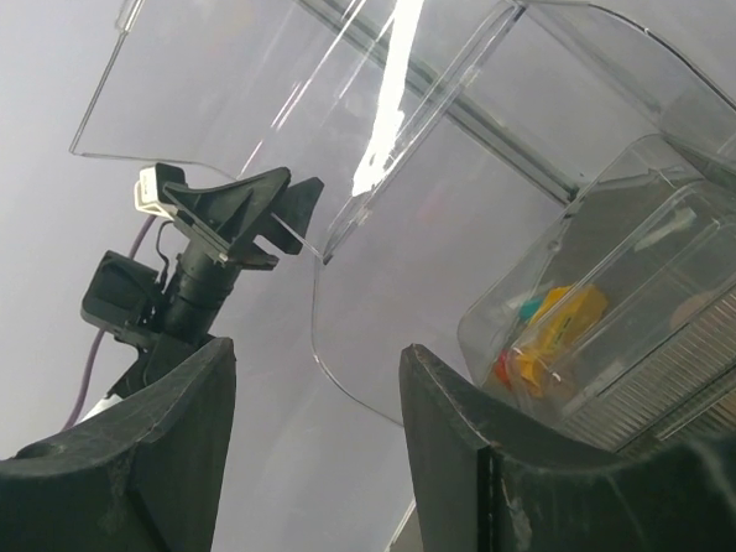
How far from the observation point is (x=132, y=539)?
6.7 centimetres

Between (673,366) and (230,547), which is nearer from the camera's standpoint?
(673,366)

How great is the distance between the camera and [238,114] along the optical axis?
0.678m

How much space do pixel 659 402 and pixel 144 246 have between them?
1.801 feet

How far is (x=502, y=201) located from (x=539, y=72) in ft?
0.698

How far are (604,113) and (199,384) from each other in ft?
2.151

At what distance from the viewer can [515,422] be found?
0.090 meters

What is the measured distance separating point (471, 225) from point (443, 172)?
0.292 feet

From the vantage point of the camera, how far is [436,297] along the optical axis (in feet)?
2.585

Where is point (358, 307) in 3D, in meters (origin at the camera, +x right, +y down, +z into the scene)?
(-0.015, 0.044, 0.749)

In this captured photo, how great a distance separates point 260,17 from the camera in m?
0.684

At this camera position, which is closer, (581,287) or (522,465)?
(522,465)

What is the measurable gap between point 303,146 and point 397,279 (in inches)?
8.83

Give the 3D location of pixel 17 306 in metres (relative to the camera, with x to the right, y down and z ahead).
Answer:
(-0.416, 0.036, 0.600)

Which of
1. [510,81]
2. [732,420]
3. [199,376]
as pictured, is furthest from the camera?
[510,81]

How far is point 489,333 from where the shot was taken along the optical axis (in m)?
0.797

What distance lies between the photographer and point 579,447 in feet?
0.256

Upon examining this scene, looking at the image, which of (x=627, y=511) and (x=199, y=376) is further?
(x=199, y=376)

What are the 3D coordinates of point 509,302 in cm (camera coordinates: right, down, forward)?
(20.5, 3.9, 80.3)

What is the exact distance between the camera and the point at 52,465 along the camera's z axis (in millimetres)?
58

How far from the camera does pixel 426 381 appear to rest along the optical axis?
111mm

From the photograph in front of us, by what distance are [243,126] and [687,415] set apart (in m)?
0.565

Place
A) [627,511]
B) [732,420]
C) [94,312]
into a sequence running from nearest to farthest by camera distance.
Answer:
[627,511] < [732,420] < [94,312]
